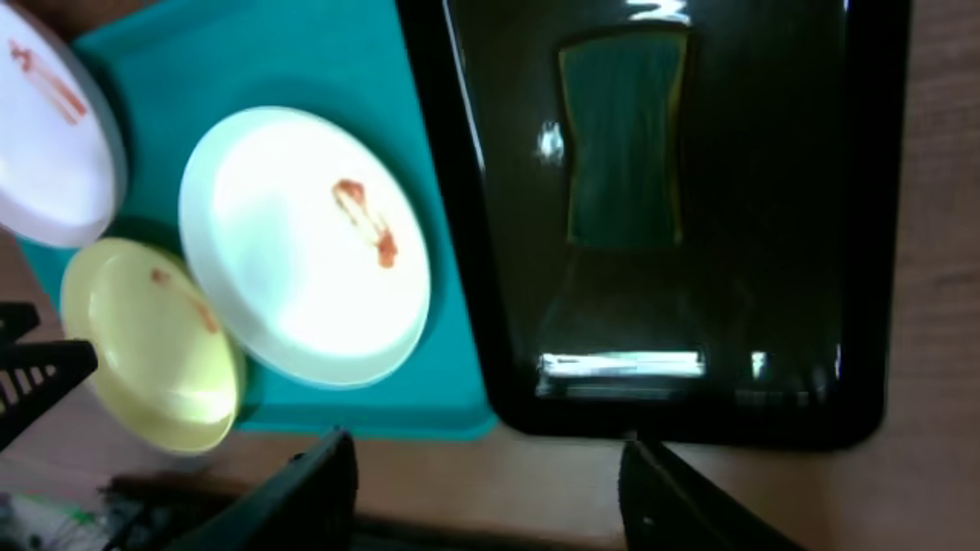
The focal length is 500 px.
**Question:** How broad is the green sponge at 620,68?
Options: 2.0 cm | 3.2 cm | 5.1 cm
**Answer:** 5.1 cm

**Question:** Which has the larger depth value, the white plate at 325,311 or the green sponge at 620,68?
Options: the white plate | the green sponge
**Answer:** the white plate

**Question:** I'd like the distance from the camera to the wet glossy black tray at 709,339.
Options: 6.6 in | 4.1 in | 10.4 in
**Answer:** 10.4 in

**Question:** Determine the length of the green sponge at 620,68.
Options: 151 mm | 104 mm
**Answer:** 104 mm

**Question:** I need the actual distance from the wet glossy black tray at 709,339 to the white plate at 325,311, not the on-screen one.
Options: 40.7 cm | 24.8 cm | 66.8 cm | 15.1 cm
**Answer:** 24.8 cm

